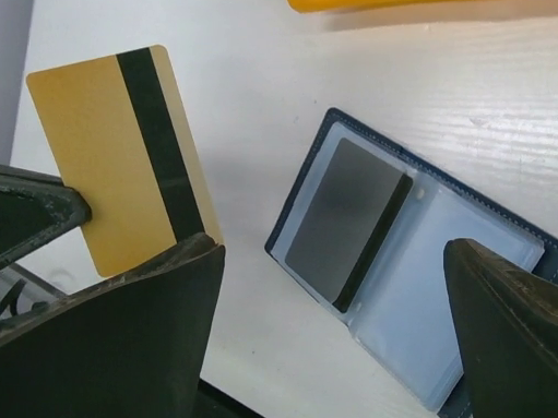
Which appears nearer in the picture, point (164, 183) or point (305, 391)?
point (164, 183)

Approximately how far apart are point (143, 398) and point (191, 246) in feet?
0.156

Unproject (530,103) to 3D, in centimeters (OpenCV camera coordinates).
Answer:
(11.8, -5.0, 20.7)

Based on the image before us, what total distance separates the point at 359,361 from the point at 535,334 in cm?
19.8

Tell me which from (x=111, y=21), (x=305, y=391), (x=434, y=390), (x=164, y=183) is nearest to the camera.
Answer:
(x=164, y=183)

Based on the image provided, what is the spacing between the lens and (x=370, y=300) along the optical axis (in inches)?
9.87

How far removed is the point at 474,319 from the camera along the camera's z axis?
0.113 metres

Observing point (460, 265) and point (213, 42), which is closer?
point (460, 265)

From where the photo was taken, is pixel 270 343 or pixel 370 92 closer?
pixel 370 92

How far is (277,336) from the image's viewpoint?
0.308 meters

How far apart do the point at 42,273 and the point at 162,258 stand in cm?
47.5

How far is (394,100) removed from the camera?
0.840ft

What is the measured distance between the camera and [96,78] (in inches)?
7.28

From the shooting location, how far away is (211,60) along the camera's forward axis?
0.367 metres

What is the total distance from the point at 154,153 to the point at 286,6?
0.583 feet

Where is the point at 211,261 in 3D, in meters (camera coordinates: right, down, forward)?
(-0.019, 0.015, 0.141)

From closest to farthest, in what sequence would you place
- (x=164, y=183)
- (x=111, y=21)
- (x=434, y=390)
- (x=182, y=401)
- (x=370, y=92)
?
(x=182, y=401), (x=164, y=183), (x=434, y=390), (x=370, y=92), (x=111, y=21)

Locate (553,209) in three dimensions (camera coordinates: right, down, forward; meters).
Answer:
(0.123, 0.000, 0.198)

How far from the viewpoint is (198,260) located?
0.423 feet

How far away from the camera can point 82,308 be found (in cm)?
8.7

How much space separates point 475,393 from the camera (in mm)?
113

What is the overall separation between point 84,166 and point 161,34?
10.20 inches

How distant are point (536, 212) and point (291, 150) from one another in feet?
0.512
